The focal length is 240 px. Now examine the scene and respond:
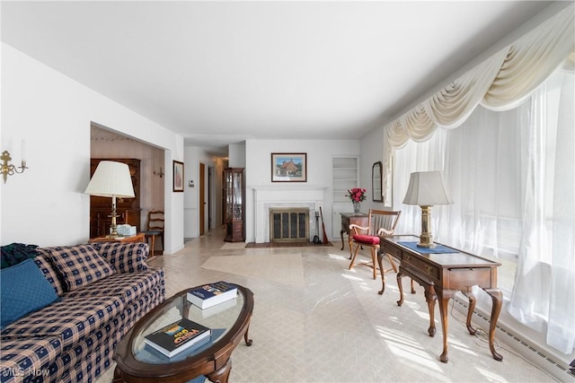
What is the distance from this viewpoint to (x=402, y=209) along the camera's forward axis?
3816 mm

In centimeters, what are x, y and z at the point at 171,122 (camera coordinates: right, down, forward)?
(-211, -125, 432)

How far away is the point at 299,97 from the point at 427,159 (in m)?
1.87

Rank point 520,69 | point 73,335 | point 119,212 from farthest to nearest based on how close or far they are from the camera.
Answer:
point 119,212, point 520,69, point 73,335

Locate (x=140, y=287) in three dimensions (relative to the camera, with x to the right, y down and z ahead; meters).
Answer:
(-1.27, 0.83, 2.06)

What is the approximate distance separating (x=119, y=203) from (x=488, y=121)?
5883 mm

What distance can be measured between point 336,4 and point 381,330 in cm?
258

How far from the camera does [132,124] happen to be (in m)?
3.67

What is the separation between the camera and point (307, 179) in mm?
5938

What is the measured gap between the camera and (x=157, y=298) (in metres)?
2.39

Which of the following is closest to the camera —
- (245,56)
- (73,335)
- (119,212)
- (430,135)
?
(73,335)

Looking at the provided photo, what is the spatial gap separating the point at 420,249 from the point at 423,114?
1.66m

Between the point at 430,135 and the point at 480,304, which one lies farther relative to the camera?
the point at 430,135

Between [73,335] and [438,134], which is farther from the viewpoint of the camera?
[438,134]

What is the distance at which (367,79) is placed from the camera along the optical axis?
2656 mm

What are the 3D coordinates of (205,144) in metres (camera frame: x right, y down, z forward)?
(-2.15, -1.22, 6.24)

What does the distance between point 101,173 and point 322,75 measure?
2705 millimetres

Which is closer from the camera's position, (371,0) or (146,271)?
(371,0)

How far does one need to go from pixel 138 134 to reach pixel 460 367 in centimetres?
471

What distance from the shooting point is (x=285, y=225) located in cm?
577

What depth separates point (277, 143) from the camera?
5863mm

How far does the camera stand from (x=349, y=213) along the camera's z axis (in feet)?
17.9

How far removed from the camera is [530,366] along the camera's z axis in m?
1.65
